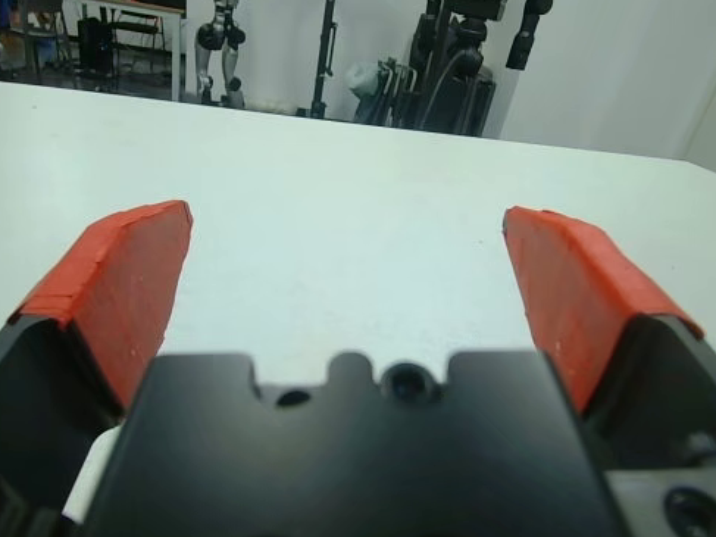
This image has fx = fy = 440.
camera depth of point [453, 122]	168 cm
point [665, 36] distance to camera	213 cm
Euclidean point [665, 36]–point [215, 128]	252 cm
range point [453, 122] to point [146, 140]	144 cm
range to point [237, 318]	21 cm
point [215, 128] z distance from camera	51 cm
